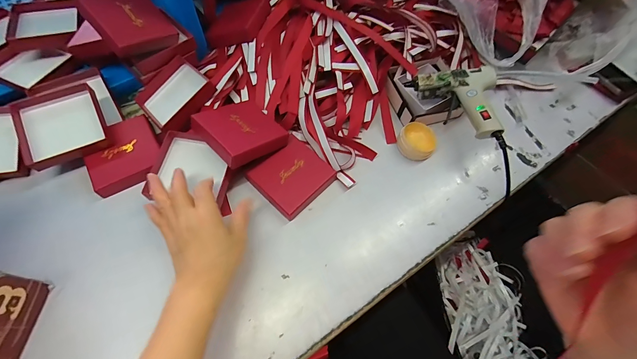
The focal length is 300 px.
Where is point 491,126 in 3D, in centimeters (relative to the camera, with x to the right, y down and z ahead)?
(23.5, -7.2, 40.1)

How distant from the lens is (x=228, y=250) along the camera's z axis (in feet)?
0.99

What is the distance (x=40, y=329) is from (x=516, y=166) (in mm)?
636

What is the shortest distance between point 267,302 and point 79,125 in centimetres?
32.7

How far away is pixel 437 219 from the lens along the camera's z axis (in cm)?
39.9

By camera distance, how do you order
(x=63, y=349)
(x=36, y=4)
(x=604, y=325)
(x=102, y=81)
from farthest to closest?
1. (x=36, y=4)
2. (x=102, y=81)
3. (x=63, y=349)
4. (x=604, y=325)

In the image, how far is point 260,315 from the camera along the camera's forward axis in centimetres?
33.5

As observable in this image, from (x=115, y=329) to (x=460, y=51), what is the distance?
67.2cm

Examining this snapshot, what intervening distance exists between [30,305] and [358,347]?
1.443ft

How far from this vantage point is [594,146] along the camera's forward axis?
2.680 feet

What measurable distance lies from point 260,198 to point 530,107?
0.47 m

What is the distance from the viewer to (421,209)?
1.334 ft

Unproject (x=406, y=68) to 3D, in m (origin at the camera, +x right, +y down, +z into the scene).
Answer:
(0.139, -0.177, 0.469)

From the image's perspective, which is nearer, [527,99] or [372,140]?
[372,140]

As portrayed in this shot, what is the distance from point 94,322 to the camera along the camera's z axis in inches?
13.76

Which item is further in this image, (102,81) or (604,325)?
(102,81)

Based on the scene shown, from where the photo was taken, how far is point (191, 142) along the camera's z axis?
15.91 inches

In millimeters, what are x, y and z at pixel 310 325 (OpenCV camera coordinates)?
(-9, 165, 334)

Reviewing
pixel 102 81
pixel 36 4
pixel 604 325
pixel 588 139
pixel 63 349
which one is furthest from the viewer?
pixel 588 139

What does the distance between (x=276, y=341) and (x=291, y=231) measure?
125 mm

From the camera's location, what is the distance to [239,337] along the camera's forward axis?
0.32 meters

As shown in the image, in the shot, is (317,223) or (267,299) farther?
(317,223)

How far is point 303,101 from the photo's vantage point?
0.43 m
